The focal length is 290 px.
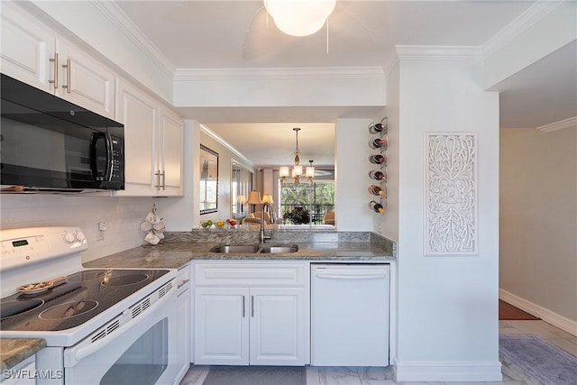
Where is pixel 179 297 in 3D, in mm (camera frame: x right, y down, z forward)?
(-743, 721, 1996)

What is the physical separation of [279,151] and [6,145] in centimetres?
609

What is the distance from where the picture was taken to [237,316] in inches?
86.1

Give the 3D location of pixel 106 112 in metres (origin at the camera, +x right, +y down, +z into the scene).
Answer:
(-1.02, -0.45, 1.64)

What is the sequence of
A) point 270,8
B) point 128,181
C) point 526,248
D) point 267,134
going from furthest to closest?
point 267,134 > point 526,248 > point 128,181 > point 270,8

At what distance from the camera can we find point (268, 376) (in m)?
2.17

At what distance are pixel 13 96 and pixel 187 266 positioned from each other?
1427mm

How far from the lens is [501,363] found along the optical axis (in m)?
2.26

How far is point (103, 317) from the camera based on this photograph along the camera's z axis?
116cm

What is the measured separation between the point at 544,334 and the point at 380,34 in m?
3.21

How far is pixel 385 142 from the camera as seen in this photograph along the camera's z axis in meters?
2.40

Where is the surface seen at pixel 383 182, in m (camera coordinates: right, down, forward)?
(0.81, -0.08, 2.49)

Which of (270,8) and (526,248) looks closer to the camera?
(270,8)

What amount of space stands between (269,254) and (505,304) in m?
3.27

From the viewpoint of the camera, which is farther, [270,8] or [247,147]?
[247,147]

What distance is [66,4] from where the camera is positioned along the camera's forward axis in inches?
52.2

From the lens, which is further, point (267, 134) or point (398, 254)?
point (267, 134)

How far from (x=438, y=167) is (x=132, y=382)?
7.29 feet

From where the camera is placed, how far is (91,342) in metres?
1.10

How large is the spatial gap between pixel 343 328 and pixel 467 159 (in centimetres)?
153

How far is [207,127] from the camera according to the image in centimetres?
409

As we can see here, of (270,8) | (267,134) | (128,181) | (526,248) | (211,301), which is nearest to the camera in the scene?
(270,8)

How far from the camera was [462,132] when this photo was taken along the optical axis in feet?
6.86
